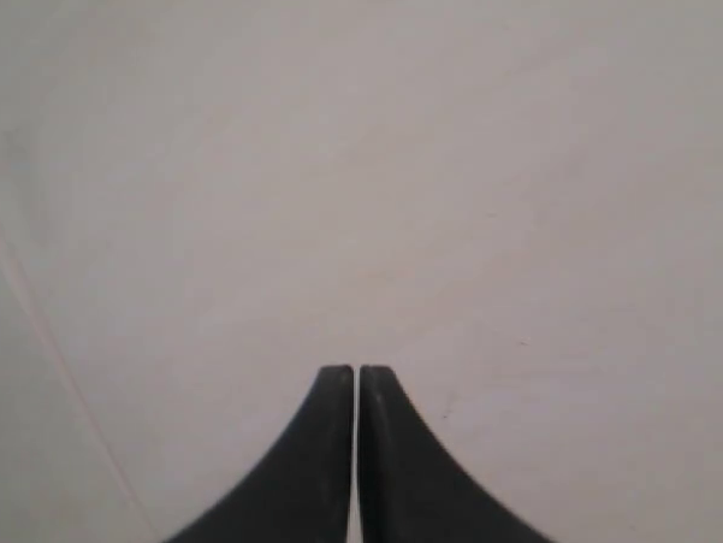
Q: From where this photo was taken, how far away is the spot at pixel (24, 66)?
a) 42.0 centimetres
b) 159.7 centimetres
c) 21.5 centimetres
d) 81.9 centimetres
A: a
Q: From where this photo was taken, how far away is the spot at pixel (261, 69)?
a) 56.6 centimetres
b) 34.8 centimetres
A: b
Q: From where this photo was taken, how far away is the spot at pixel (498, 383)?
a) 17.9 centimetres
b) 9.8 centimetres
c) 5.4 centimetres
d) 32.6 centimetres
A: d
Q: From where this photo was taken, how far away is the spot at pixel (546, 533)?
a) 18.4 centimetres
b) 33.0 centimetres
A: b
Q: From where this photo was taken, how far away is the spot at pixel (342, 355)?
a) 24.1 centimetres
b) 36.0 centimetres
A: b
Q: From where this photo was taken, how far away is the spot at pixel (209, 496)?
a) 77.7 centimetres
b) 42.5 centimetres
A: b
